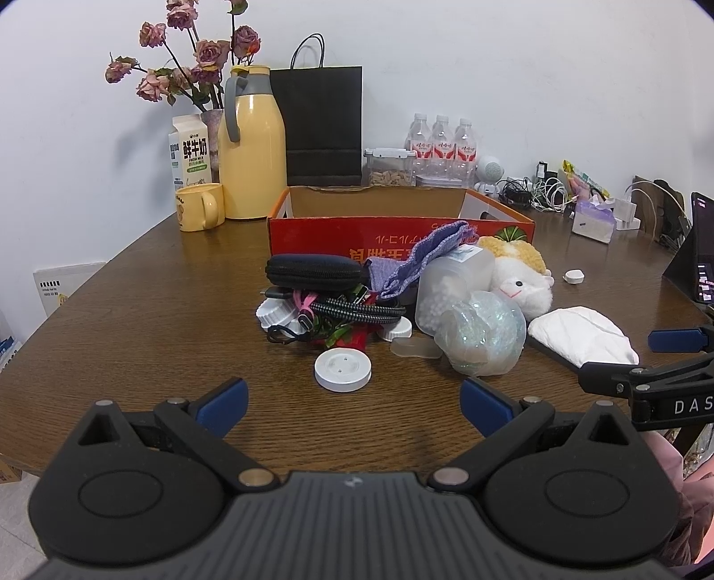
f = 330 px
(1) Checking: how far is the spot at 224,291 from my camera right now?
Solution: Approx. 355mm
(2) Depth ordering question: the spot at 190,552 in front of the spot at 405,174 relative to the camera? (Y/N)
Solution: Y
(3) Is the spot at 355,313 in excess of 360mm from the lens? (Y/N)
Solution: N
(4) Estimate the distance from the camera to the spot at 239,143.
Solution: Approx. 544mm
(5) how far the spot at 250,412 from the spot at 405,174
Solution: Approx. 660mm
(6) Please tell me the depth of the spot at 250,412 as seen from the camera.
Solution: Approx. 205mm
